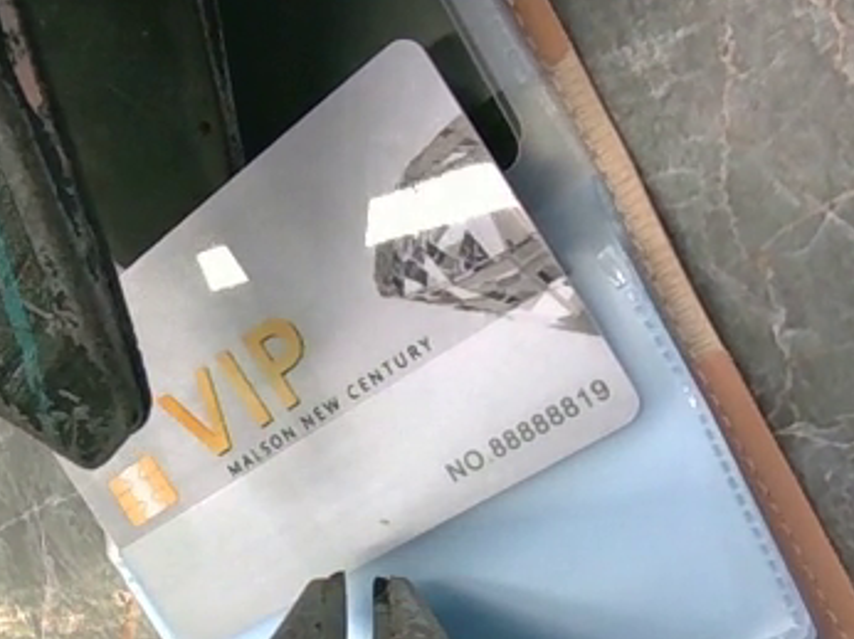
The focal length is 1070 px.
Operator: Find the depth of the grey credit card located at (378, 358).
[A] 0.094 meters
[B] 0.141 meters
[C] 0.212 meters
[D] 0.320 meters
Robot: B
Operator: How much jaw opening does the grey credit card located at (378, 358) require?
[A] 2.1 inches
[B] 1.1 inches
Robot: A
